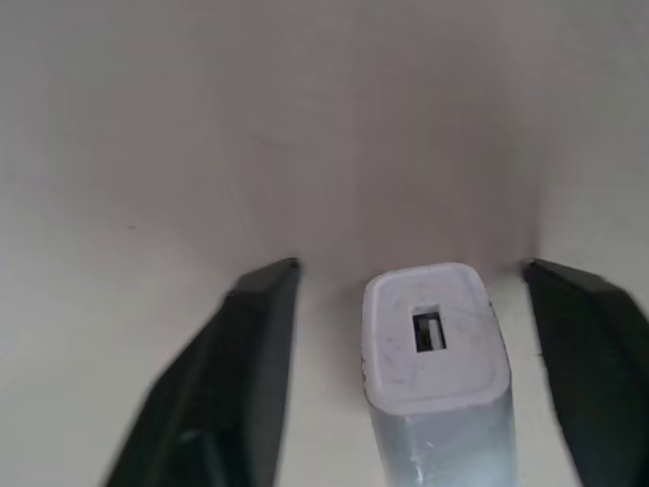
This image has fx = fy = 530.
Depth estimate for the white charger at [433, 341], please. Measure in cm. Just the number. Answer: 8.9
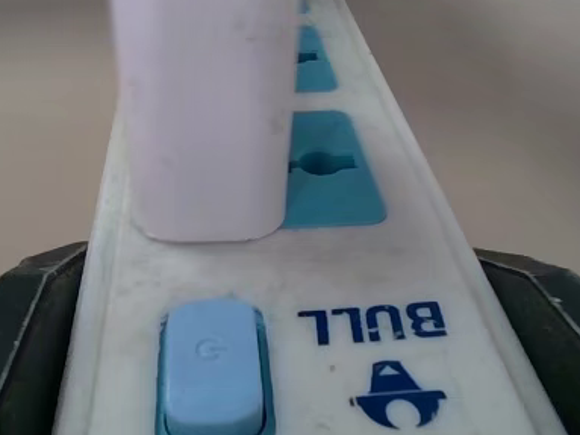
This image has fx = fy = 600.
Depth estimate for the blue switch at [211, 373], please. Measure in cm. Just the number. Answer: 6.6
